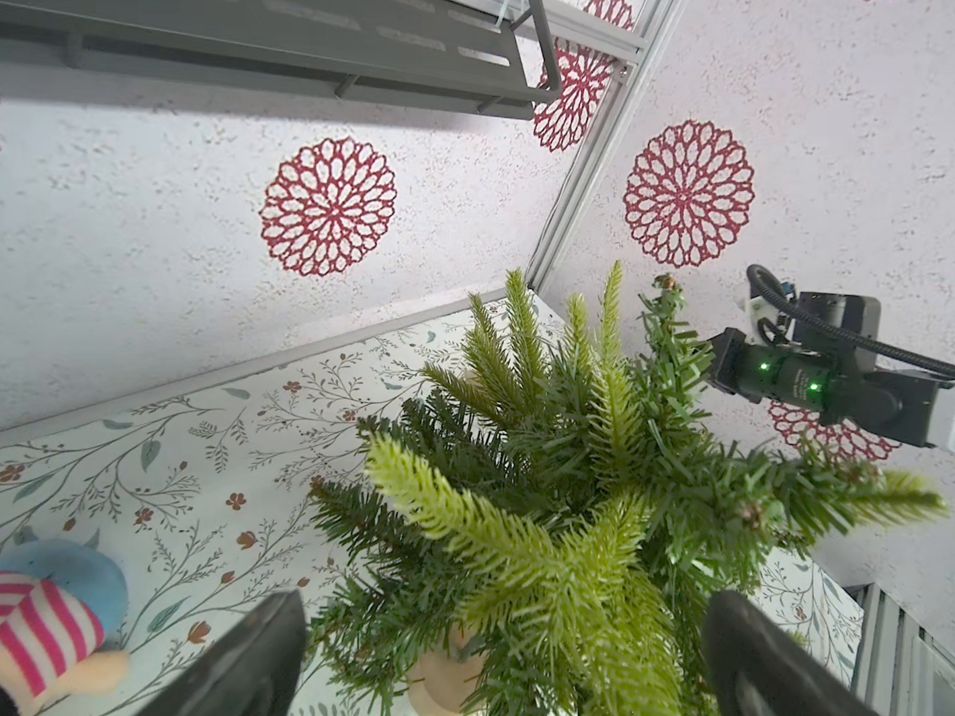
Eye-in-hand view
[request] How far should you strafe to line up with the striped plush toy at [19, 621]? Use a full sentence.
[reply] Seen from the wrist camera, the striped plush toy at [19, 621] is offset from the fingertips by 0.302 metres left.
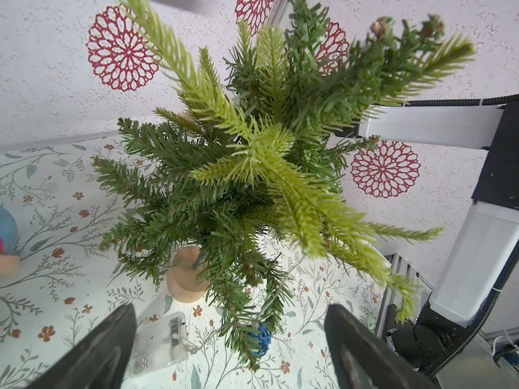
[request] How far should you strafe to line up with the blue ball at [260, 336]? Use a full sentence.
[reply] Seen from the wrist camera, the blue ball at [260, 336] is offset from the fingertips by 0.022 metres right.
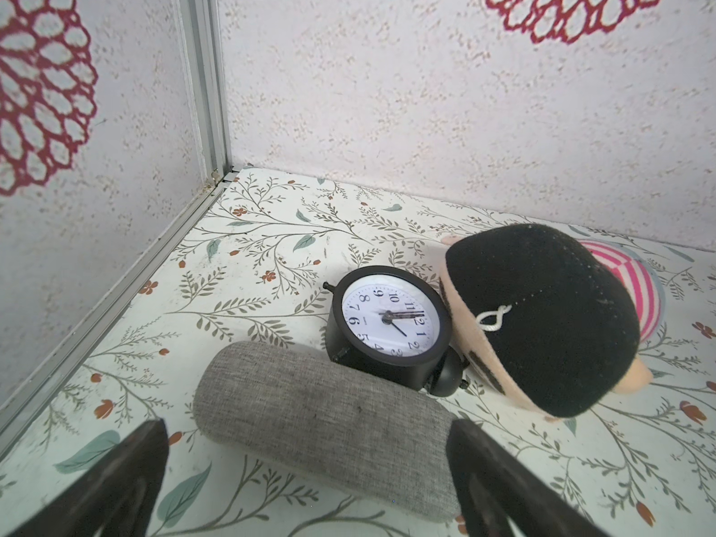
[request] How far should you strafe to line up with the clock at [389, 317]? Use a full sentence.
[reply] Seen from the wrist camera, the clock at [389, 317] is offset from the fingertips by 0.054 metres right.
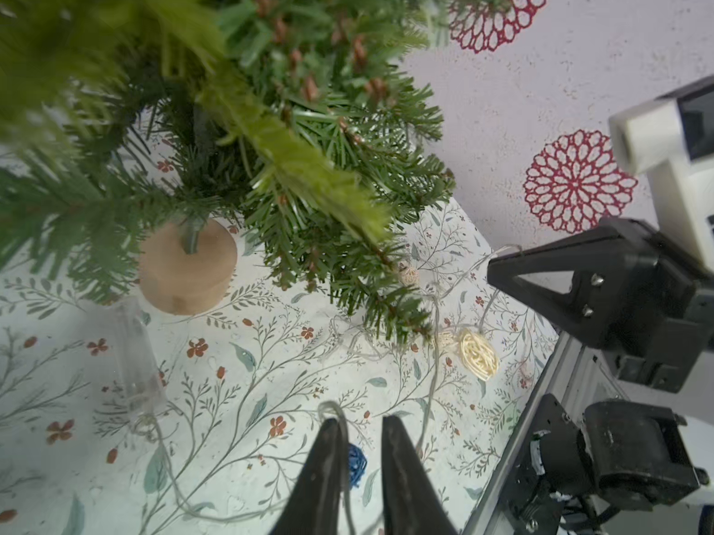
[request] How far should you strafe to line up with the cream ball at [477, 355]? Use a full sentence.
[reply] Seen from the wrist camera, the cream ball at [477, 355] is offset from the fingertips by 0.154 metres right.
